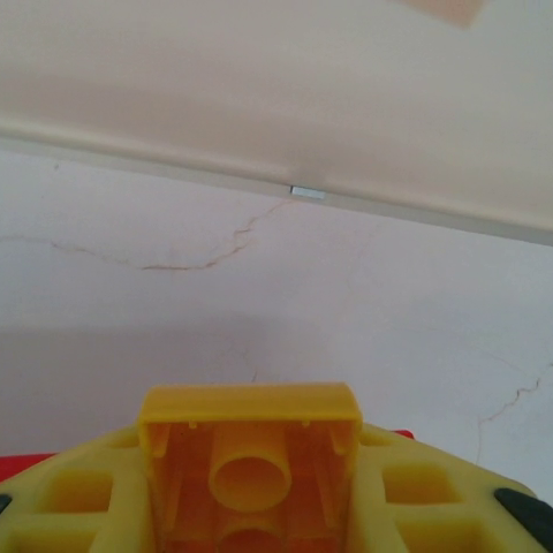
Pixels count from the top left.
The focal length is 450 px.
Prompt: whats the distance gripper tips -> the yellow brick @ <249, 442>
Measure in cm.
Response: 2.8 cm

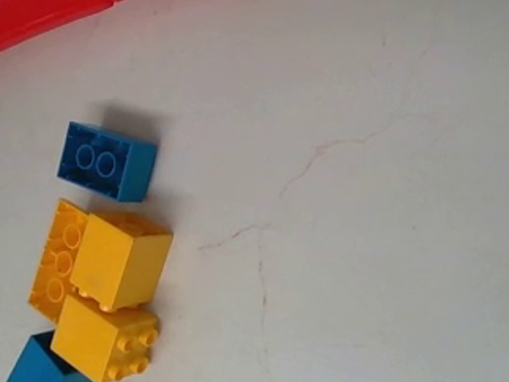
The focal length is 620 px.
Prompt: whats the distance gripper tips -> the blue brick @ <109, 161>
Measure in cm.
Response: 24.7 cm

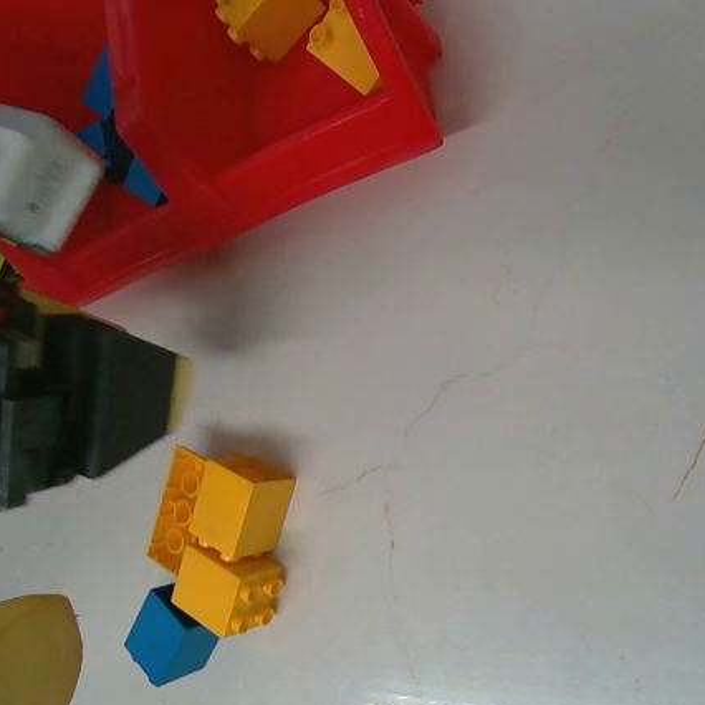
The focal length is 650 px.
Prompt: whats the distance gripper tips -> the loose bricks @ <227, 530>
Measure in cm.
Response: 22.6 cm

